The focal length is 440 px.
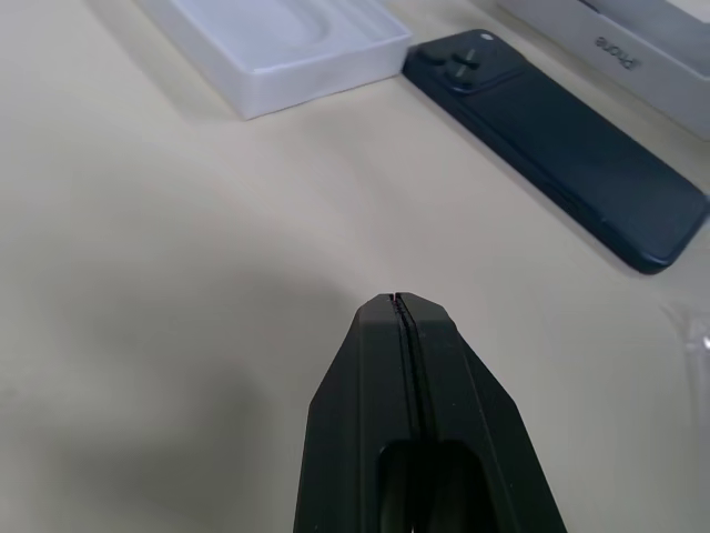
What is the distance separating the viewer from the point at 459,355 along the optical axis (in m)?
0.069

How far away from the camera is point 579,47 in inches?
10.70

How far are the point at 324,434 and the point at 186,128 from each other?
0.445ft

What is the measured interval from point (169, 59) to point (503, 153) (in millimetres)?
147

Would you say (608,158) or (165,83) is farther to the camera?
(608,158)

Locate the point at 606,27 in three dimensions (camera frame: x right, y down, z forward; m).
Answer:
(0.150, -0.146, 0.261)

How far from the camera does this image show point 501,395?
0.215 ft

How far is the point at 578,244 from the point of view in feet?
0.593

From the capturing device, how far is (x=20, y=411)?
0.327ft

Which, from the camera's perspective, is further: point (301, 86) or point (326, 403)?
point (301, 86)

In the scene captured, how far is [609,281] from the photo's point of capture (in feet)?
0.572

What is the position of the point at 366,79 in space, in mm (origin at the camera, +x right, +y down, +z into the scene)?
(5, -85, 197)

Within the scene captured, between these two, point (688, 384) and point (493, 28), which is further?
point (493, 28)

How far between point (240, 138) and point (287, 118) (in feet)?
0.075

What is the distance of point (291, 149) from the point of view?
16.5 centimetres

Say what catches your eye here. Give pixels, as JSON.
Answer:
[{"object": "phone", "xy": [555, 132]}]

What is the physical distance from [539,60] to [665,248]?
0.141 meters

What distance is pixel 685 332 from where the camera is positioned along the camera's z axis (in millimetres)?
169
